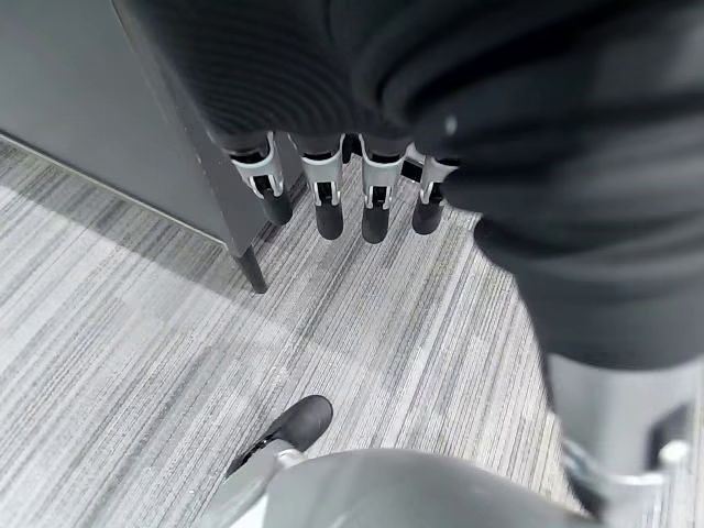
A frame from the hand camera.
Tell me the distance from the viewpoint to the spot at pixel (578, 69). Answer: Approximately 4.2 cm.
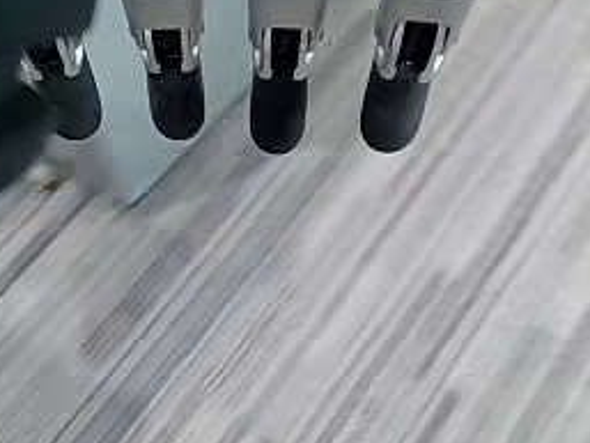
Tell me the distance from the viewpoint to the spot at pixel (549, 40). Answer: Approximately 83.8 cm.
